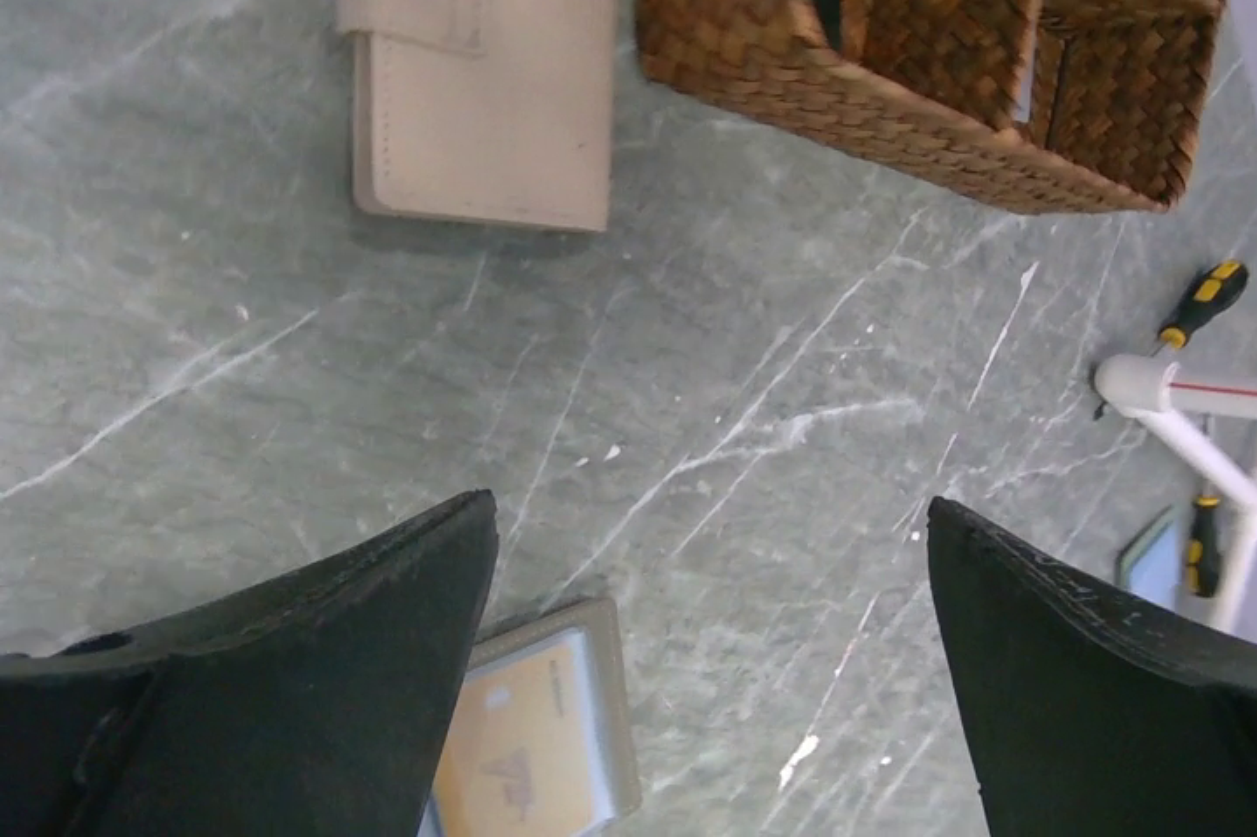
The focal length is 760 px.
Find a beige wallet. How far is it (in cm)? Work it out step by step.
Position in the image: (481, 130)
Edge pixels: (354, 114), (611, 114)
Size in pixels = 611 - 354 = 257 px
Physical size ≈ 7.3 cm
Distance from the camera = focal length · physical size / size in pixels = 760 · 7.3 / 257 = 21.6 cm
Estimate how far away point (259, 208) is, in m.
0.197
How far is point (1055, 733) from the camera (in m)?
0.089
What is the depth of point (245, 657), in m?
0.074
